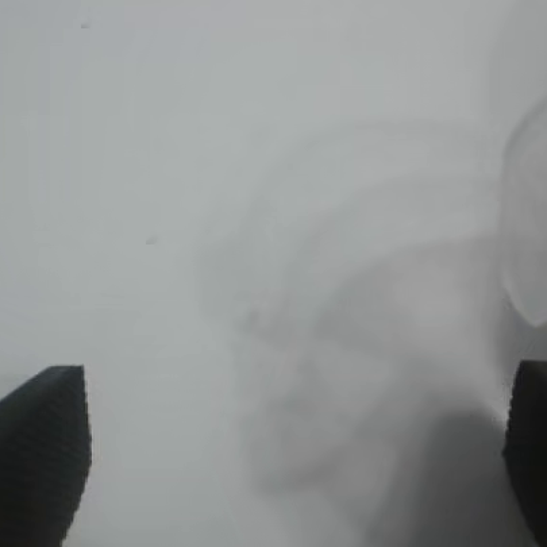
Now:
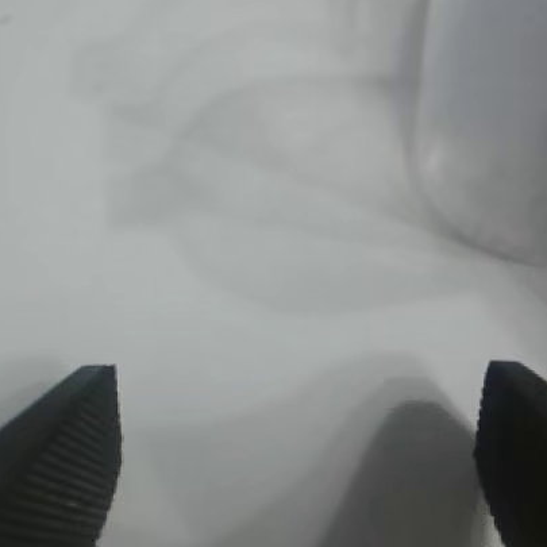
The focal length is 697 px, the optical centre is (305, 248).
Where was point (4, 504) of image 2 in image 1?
on the gripper
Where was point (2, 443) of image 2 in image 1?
on the gripper
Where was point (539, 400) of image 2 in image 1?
on the gripper
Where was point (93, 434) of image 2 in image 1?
on the gripper
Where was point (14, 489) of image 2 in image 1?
on the gripper
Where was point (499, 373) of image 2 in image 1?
on the gripper
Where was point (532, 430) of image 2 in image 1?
on the gripper
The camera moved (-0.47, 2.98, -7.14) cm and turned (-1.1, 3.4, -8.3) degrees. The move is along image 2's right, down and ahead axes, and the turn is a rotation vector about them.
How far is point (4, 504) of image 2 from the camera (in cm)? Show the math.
Same point in image 1: it moves with the camera, so can't triangulate
Estimated depth: about 8.0 cm
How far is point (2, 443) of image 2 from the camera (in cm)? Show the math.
Same point in image 1: it moves with the camera, so can't triangulate
Estimated depth: about 9.2 cm
